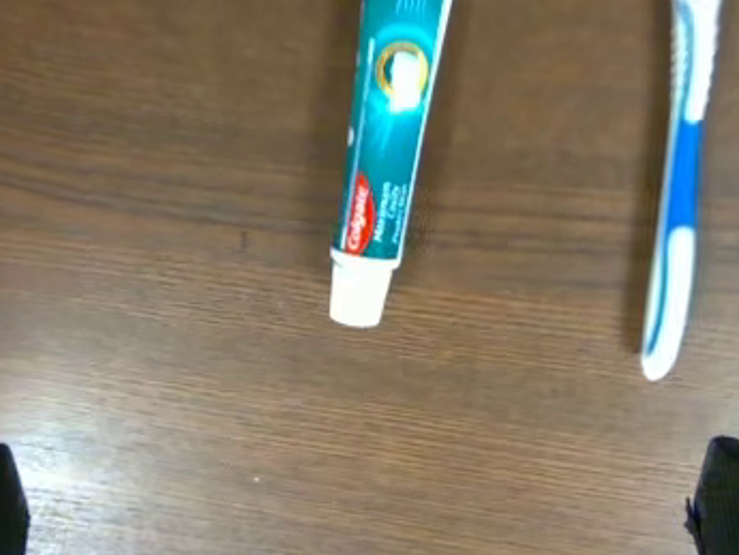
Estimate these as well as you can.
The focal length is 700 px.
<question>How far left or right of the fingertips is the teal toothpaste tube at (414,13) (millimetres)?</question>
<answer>right 14 millimetres</answer>
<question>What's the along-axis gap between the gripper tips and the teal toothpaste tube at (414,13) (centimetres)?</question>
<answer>13 centimetres</answer>
